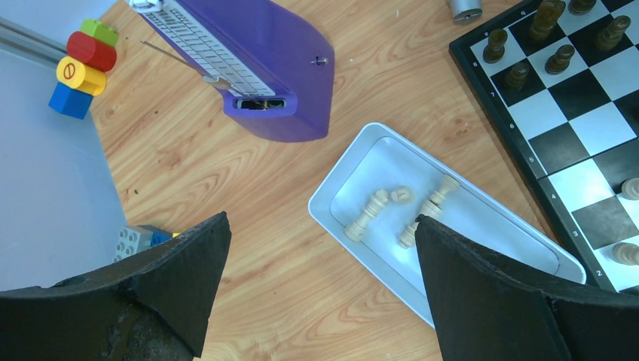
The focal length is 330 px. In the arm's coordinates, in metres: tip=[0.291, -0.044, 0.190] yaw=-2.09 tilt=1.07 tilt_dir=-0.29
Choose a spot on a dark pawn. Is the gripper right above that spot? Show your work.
Dark pawn: at (557, 63)
Going straight down, the gripper lands at: (392, 225)
Offset right in the picture ≈ 0.136 m
Offset up in the picture ≈ 0.125 m
Picture right, in the arm's axes = (cos(yaw), sin(yaw)) = (cos(-2.09), sin(-2.09)) = (-0.496, -0.868)
Picture up, in the arm's axes = (-sin(yaw), cos(yaw)) = (0.868, -0.496)
Move = offset right × picture right + offset up × picture up = 0.136 × (-0.496, -0.868) + 0.125 × (0.868, -0.496) = (0.041, -0.180) m
Goal = tip + move = (0.291, -0.044) + (0.041, -0.180) = (0.332, -0.224) m
Length of the move = √(0.041² + (-0.180)²) = 0.185 m
Lined up (within 0.02 m)? 0.185 ≥ 0.02, so no
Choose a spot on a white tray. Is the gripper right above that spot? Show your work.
White tray: at (382, 163)
Going straight down, the gripper lands at: (392, 225)
Offset right in the picture ≈ -0.009 m
Offset up in the picture ≈ 0.060 m
Picture right, in the arm's axes = (cos(yaw), sin(yaw)) = (cos(-2.09), sin(-2.09)) = (-0.496, -0.868)
Picture up, in the arm's axes = (-sin(yaw), cos(yaw)) = (0.868, -0.496)
Move = offset right × picture right + offset up × picture up = -0.009 × (-0.496, -0.868) + 0.060 × (0.868, -0.496) = (0.057, -0.022) m
Goal = tip + move = (0.291, -0.044) + (0.057, -0.022) = (0.348, -0.066) m
Length of the move = √(0.057² + (-0.022)²) = 0.061 m
Lined up (within 0.02 m)? 0.061 ≥ 0.02, so no
